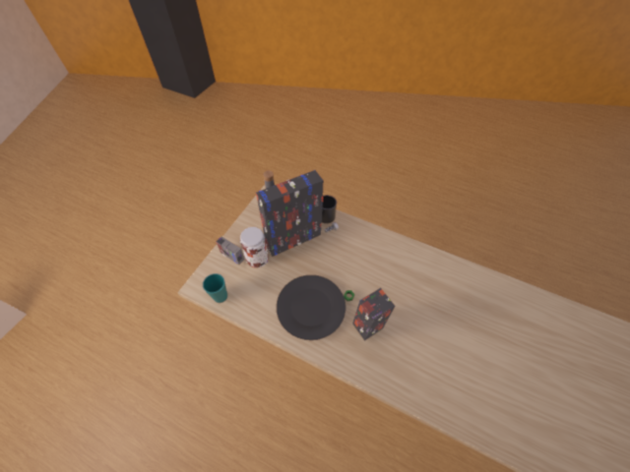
In camera coordinates, the point at (243, 241) has a depth of 104.2 cm.
The plate at (310, 307) is at a depth of 107.1 cm.
Comparing the point at (338, 216) with the jar at (254, 247), the object at greater depth is the point at (338, 216).
The cup at (215, 285) has a depth from the camera of 107.3 cm.
Of the point at (460, 245) and the box at (372, 314), the one with the larger depth is the point at (460, 245).
The distance between the lens and the point at (342, 313) is 105.1 cm.
